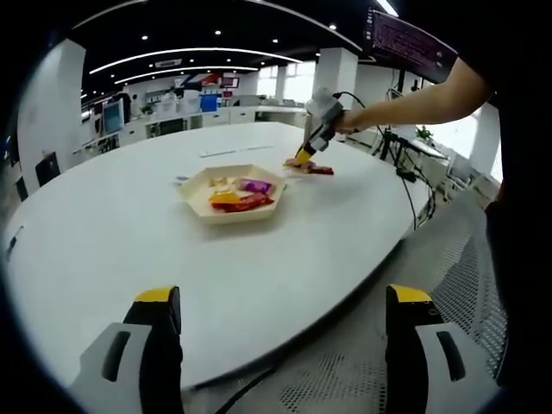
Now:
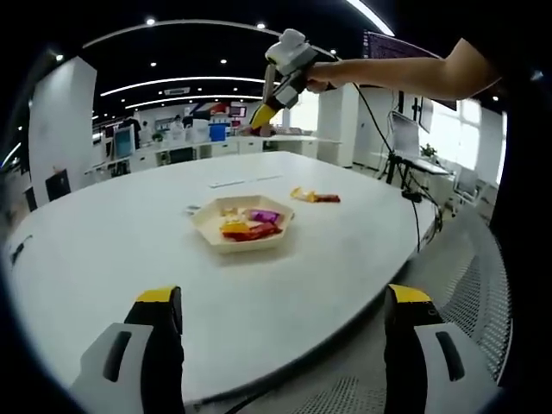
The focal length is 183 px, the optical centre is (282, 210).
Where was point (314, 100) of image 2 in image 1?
[310, 74]
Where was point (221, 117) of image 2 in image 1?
[212, 88]
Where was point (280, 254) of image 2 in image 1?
[272, 226]
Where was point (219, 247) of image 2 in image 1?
[208, 218]
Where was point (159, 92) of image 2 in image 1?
[150, 65]
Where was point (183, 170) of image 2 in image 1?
[172, 141]
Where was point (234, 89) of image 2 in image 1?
[227, 60]
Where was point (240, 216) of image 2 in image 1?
[230, 186]
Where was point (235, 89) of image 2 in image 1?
[229, 60]
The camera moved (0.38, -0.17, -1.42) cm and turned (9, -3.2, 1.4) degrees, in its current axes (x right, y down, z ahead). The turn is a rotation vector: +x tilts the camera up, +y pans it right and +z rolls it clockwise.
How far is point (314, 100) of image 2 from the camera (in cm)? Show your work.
In image 1: (310, 74)
Lens distortion: too large to triangulate
Depth ≈ 491.6 cm
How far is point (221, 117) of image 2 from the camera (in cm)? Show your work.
In image 1: (212, 88)
Lens distortion: too large to triangulate
Depth ≈ 553.2 cm
